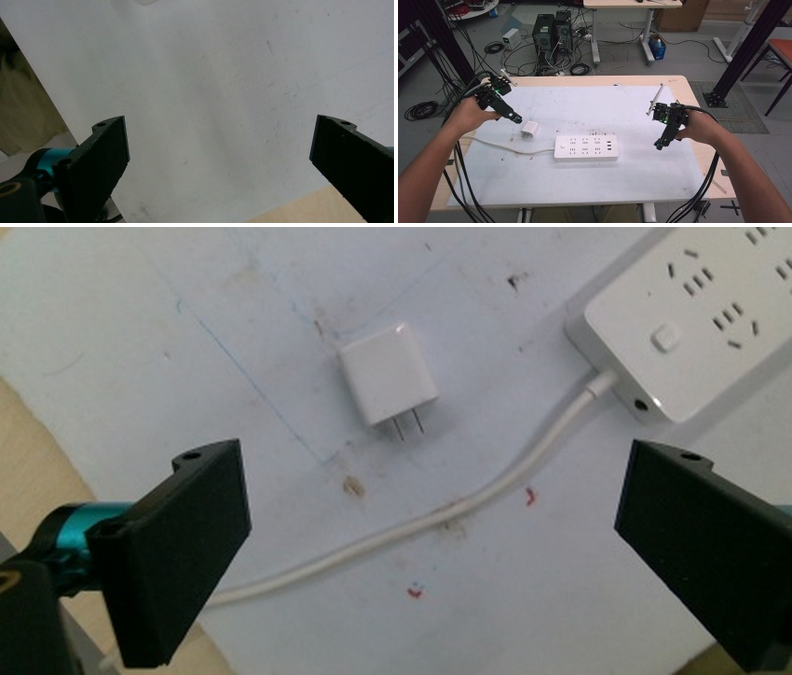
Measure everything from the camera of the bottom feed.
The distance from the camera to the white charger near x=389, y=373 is 23.4 cm.
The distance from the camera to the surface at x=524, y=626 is 25.9 cm.
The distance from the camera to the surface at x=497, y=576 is 25.9 cm.
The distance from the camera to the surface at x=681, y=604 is 25.4 cm.
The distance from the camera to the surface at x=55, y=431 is 27.1 cm.
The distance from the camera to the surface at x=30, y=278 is 26.9 cm.
